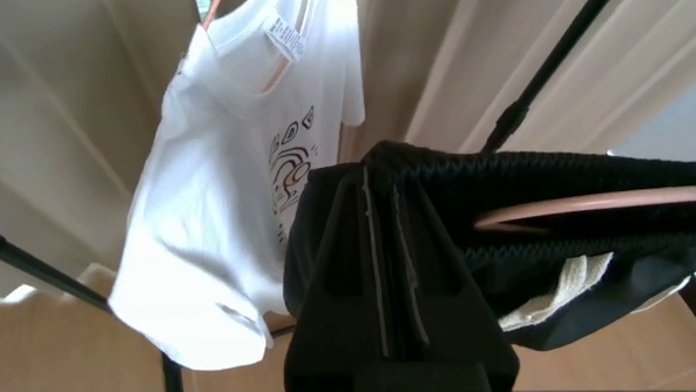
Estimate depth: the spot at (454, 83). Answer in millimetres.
850 millimetres
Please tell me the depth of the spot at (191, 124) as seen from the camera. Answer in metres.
0.247 metres
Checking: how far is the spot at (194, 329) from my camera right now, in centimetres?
37.3 centimetres
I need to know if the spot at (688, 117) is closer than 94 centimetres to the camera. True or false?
false
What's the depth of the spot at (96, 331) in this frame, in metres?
1.158 metres
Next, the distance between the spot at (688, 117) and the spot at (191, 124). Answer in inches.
65.3 inches
